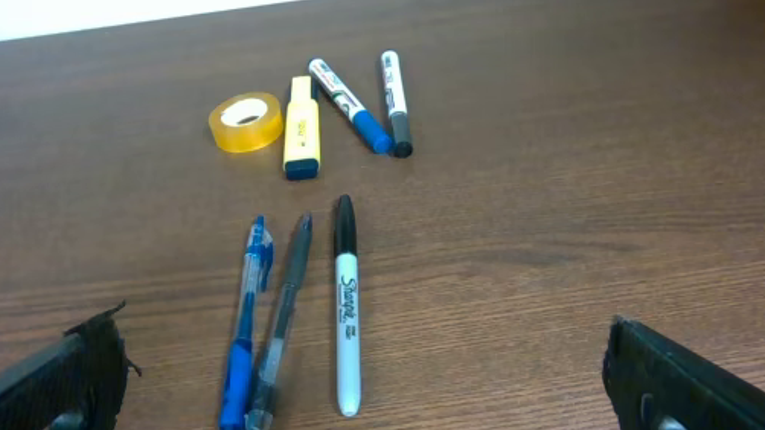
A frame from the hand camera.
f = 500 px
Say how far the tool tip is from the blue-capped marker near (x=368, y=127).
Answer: 28.3 cm
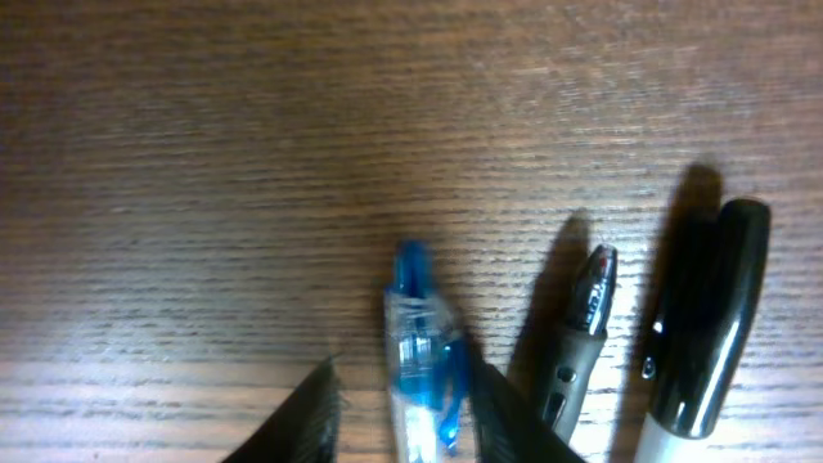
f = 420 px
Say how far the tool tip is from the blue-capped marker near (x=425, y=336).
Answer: 1.7 cm
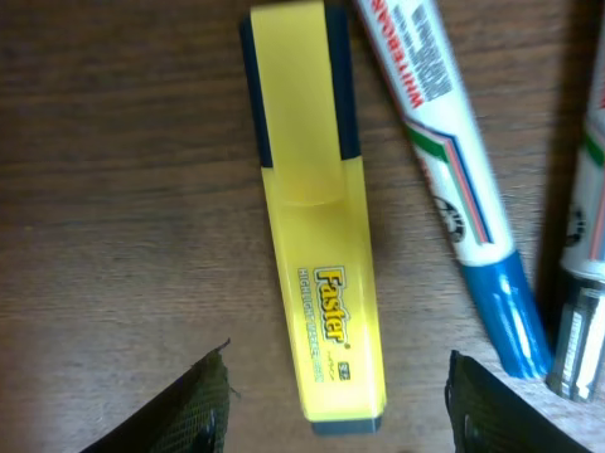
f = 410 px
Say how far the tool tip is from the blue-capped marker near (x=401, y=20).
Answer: 8.0 cm
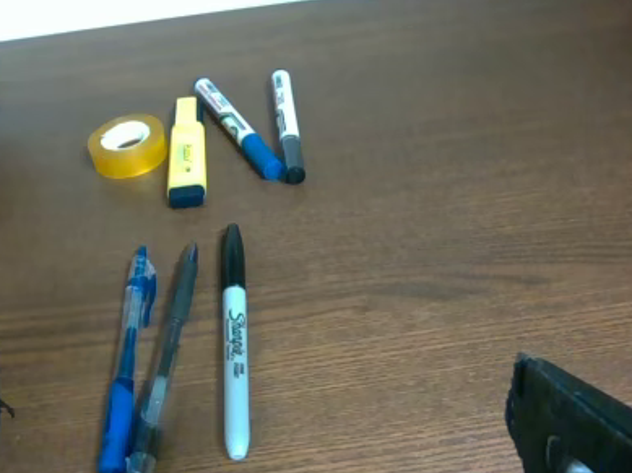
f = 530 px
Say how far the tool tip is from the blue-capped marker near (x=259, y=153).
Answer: 28.0 cm
